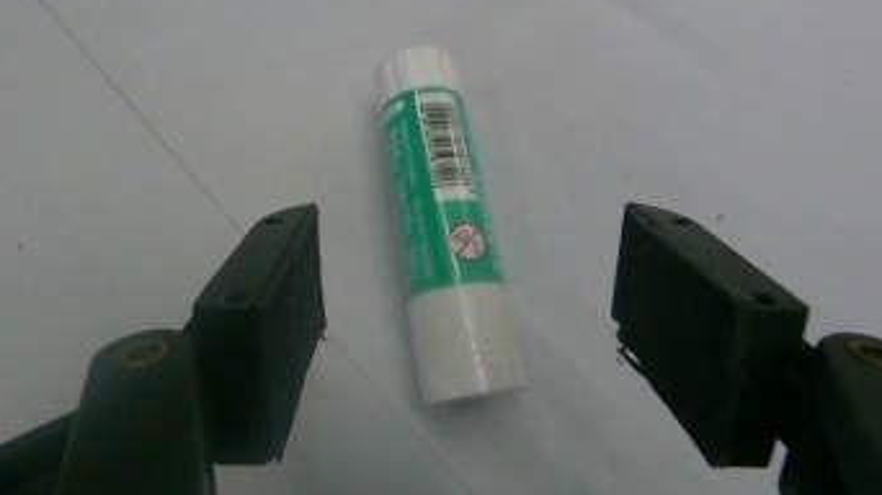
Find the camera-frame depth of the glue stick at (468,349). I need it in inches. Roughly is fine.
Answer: 5
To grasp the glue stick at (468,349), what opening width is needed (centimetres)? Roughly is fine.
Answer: 2
